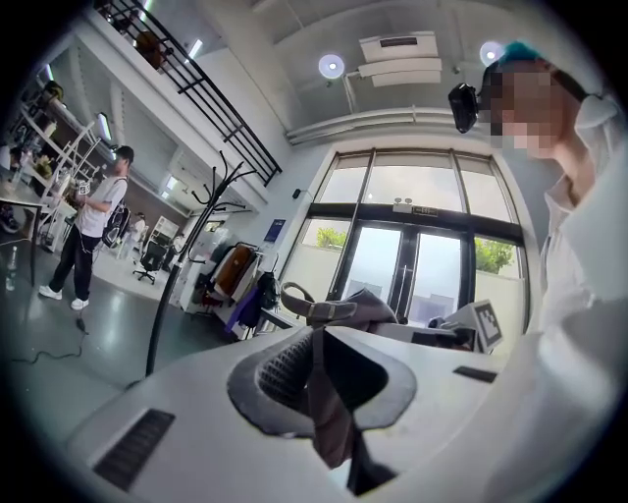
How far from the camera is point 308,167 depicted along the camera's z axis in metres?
2.93

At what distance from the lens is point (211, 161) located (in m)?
1.89

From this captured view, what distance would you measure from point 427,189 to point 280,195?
8.915ft

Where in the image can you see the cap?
[338,312]

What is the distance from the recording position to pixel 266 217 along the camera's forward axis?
8.935ft

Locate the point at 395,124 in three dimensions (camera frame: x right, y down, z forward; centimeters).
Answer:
(160.9, -263.0, 225.6)

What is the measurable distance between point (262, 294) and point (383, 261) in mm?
1578

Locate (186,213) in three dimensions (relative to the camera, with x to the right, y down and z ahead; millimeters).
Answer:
(-5374, -1603, 4848)

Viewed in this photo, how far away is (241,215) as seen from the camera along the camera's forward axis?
10.545ft

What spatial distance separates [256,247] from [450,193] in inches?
127.84

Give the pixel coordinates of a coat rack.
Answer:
[170,285]

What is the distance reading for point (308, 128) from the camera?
298.3cm

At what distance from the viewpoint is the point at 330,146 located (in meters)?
3.00

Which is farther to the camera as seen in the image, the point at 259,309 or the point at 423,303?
the point at 259,309

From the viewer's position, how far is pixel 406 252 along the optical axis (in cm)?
171.8

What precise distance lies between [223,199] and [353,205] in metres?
3.46

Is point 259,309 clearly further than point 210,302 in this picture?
No

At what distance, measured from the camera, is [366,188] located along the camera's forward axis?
245.0cm

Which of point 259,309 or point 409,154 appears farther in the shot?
point 409,154
